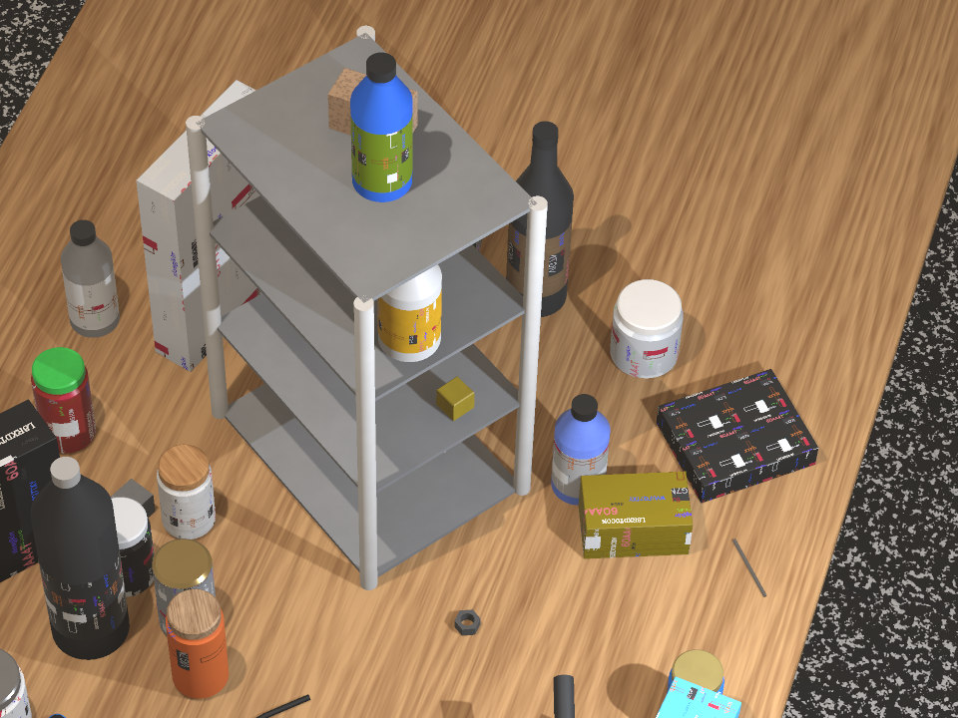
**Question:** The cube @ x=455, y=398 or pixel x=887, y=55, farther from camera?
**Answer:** pixel x=887, y=55

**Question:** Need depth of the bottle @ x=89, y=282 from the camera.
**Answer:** 3.43 meters

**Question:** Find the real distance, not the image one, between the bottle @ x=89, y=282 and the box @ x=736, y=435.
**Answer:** 0.79 meters

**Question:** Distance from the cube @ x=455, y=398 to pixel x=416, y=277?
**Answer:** 0.27 meters

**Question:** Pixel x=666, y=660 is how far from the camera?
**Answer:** 3.25 meters

